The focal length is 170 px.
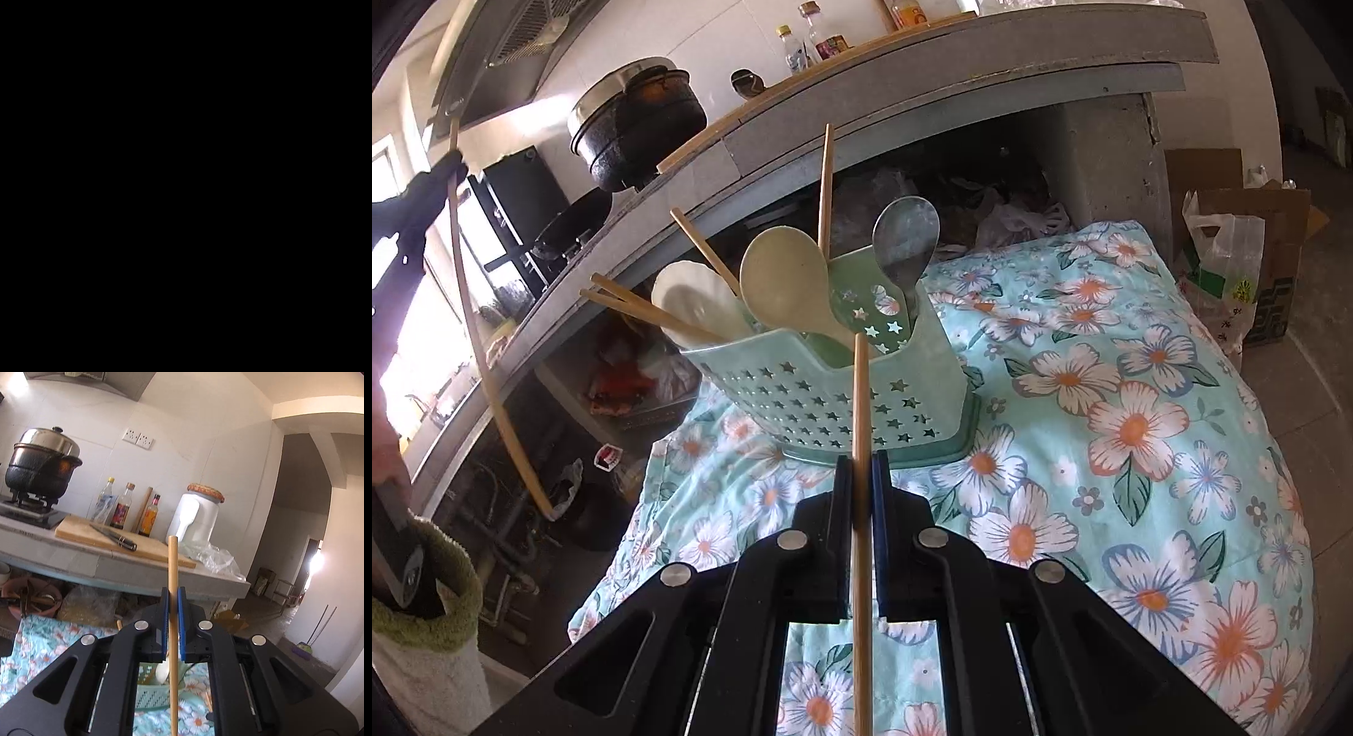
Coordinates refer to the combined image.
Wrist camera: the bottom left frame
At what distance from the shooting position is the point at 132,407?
71.0 cm

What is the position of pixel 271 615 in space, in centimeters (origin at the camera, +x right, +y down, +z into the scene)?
(174.8, 120.6, 286.8)

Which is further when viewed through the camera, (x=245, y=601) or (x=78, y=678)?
(x=245, y=601)

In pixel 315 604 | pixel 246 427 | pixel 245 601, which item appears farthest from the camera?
pixel 245 601

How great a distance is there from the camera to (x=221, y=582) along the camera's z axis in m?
0.594

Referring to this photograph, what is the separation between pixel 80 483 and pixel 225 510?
99.3 cm

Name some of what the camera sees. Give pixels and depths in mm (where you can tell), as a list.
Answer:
- white jar (194, 517): 794 mm
- concrete counter (117, 564): 396 mm
- wooden chopstick (172, 567)
- knife (117, 540): 404 mm
- stove (52, 518): 418 mm

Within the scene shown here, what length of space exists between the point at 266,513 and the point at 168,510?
3.393 ft

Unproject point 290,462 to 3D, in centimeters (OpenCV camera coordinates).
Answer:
(229.8, -187.7, 268.9)

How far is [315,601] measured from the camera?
6.058 ft

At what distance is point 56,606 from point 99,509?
1.559 ft

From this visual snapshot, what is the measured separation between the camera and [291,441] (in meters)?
2.120

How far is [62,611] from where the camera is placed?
0.499 metres

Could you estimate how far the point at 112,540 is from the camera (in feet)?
1.387

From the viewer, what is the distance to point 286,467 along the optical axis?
2904 mm

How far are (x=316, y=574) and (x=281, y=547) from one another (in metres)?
2.465

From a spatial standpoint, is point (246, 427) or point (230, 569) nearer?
point (230, 569)

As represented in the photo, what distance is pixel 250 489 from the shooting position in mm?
1306
